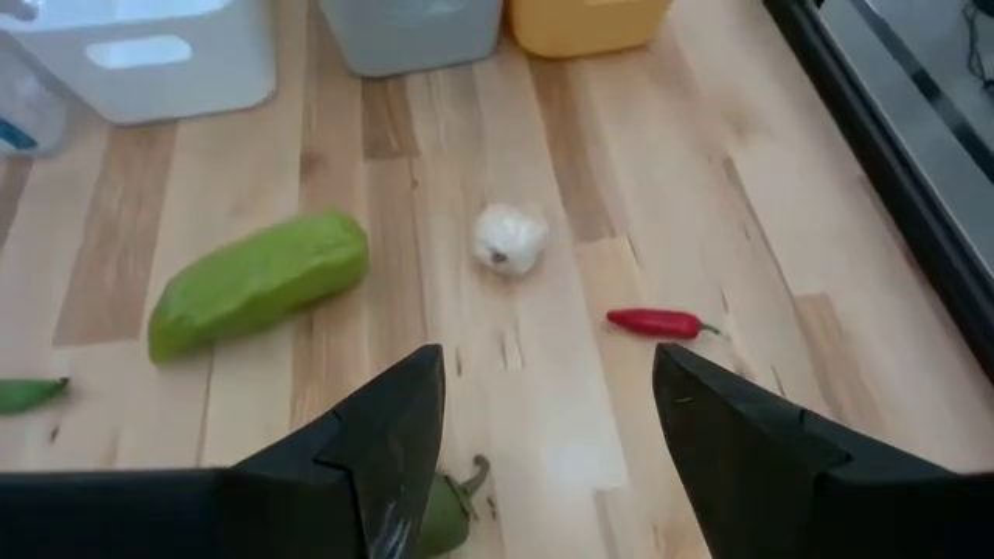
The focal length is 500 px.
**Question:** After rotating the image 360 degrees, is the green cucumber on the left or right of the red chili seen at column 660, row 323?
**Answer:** Left.

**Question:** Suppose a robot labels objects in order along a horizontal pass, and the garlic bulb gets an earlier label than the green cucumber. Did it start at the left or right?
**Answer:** Right.

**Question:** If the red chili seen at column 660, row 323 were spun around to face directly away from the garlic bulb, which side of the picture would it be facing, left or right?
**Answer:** Right.

